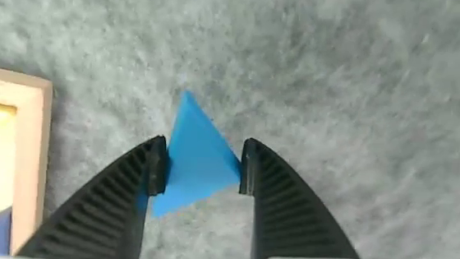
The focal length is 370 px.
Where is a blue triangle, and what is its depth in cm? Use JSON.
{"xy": [195, 154], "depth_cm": 12.2}
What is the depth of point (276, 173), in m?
0.111
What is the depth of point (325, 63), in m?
0.142
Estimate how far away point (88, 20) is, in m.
0.136
